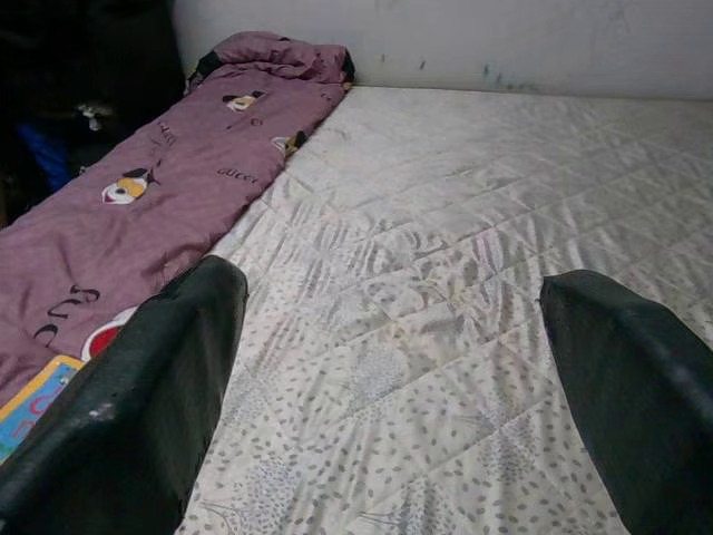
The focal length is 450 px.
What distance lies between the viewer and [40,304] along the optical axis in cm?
62.0

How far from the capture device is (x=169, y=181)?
0.903m

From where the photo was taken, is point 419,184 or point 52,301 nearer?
point 52,301

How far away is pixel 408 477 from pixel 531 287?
0.342 metres

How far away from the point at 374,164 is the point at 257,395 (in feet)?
1.949

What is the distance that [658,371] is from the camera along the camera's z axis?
0.065 m

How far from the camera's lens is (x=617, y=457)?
0.249 ft

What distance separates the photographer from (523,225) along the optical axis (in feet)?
2.548

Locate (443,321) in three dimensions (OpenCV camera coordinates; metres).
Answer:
(0.119, 0.078, 0.606)

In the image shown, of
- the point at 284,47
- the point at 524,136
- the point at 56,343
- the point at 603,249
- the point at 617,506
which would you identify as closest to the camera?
the point at 617,506

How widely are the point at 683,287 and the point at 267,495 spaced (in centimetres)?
62.2

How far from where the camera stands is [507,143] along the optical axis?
1035 mm

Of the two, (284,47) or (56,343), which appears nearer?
(56,343)

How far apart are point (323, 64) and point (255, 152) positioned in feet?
1.528

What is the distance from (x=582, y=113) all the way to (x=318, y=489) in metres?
1.138

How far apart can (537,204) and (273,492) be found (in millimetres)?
655

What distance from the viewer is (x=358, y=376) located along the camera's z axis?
0.541 m

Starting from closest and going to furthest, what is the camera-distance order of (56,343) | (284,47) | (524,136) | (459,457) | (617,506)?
1. (617,506)
2. (459,457)
3. (56,343)
4. (524,136)
5. (284,47)

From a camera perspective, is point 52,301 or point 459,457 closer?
point 459,457

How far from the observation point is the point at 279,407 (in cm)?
51.0

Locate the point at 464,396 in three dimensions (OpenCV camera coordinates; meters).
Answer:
(0.123, 0.151, 0.513)

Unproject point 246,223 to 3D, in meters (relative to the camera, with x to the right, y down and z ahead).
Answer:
(-0.192, -0.070, 0.805)

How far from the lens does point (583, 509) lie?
414 mm
